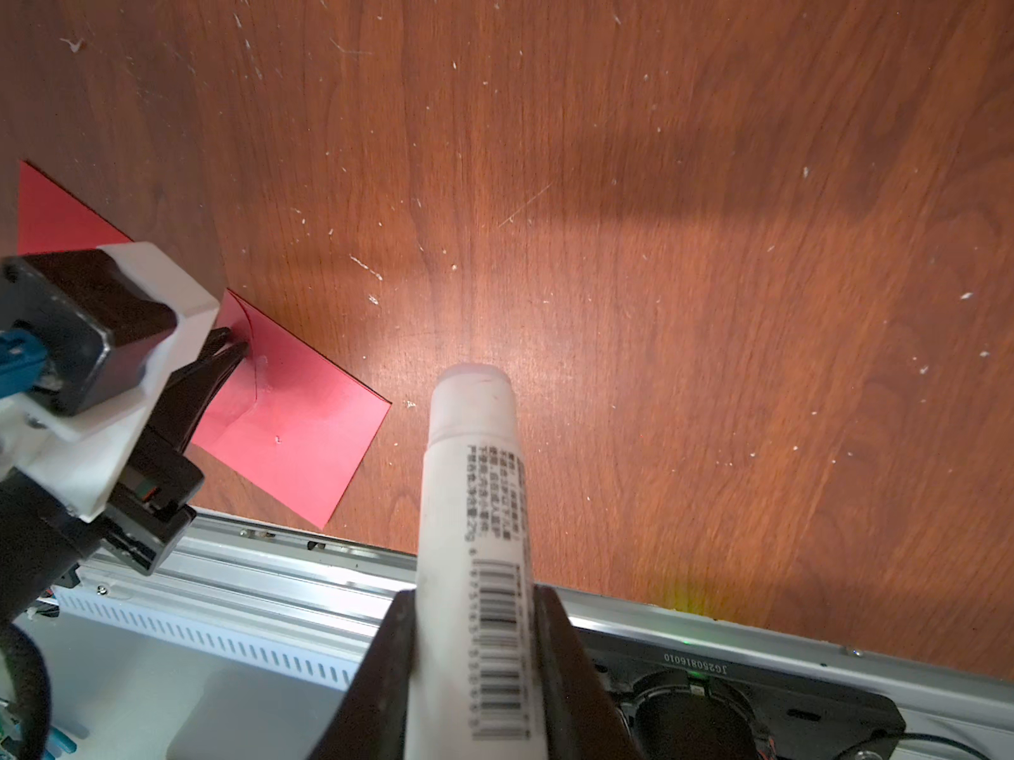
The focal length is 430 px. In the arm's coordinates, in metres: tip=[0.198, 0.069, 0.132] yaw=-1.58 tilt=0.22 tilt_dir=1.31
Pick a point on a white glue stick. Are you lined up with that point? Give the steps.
White glue stick: pixel (473, 682)
Where the gripper would land: (537, 381)
Error right in the picture ≈ 0.003 m
Error up in the picture ≈ 0.016 m, after correcting for the viewing angle (in raw pixels, the point is below the landing spot)
Picture right, in the arm's axes = (cos(yaw), sin(yaw)) = (cos(-1.58), sin(-1.58)) = (-0.009, -1.000)
Picture up, in the arm's axes = (-sin(yaw), cos(yaw)) = (1.000, -0.009)
Move = error right · picture right + error up · picture up = 0.003 · (-0.009, -1.000) + 0.016 · (1.000, -0.009) = (0.016, -0.003) m
New position = tip + move = (0.198, 0.069) + (0.016, -0.003) = (0.214, 0.066) m
Length of the move = √(0.016² + (-0.003)²) = 0.016 m
Lined up (within 0.02 m)? 0.016 < 0.02, so yes
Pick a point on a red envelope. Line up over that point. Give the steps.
Red envelope: pixel (292, 420)
Where the gripper would land: (537, 381)
Error right in the picture ≈ -0.143 m
Error up in the picture ≈ -0.041 m
Picture right, in the arm's axes = (cos(yaw), sin(yaw)) = (cos(-1.58), sin(-1.58)) = (-0.009, -1.000)
Picture up, in the arm's axes = (-sin(yaw), cos(yaw)) = (1.000, -0.009)
Move = error right · picture right + error up · picture up = -0.143 · (-0.009, -1.000) + (-0.041) · (1.000, -0.009) = (-0.040, 0.143) m
New position = tip + move = (0.198, 0.069) + (-0.040, 0.143) = (0.158, 0.212) m
Length of the move = √((-0.040)² + 0.143²) = 0.148 m
Lined up already (within 0.02 m)? 0.148 ≥ 0.02, so no
